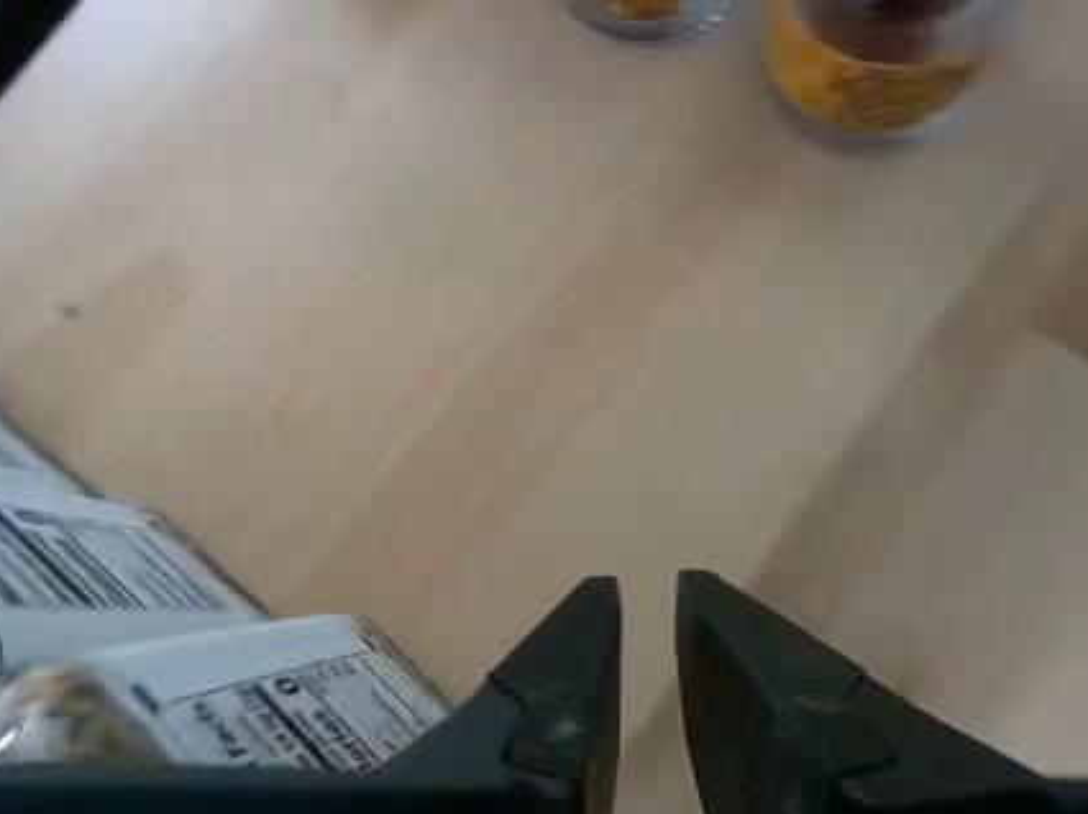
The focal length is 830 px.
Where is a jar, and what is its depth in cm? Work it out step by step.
Position in the image: (871, 60)
Edges: (769, 69), (981, 69)
Size in pixels = 981 − 769 = 212 px
Actual size ≈ 3.6 cm
Depth = focal length × actual size ÷ size in pixels = 830 × 3.6 ÷ 212 = 14.1 cm
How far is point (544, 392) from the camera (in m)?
0.160
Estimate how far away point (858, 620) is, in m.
0.187
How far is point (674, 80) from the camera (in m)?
0.167
